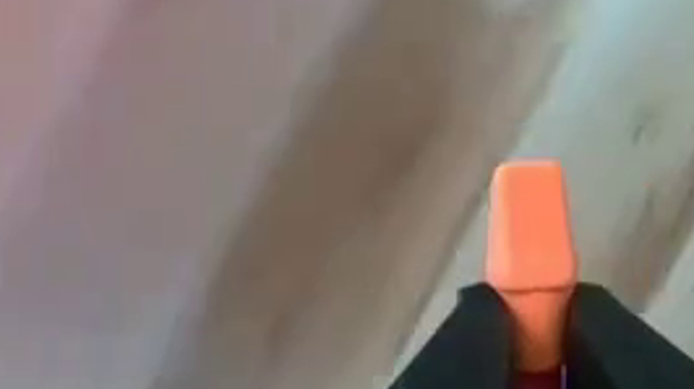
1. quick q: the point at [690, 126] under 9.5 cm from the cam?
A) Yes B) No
B)
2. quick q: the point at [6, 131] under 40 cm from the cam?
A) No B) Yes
B)
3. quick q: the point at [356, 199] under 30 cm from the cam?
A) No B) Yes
B)
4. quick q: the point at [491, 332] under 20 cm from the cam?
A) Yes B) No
A)
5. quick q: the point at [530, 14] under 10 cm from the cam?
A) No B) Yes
A)
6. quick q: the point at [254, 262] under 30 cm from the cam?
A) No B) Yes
B)
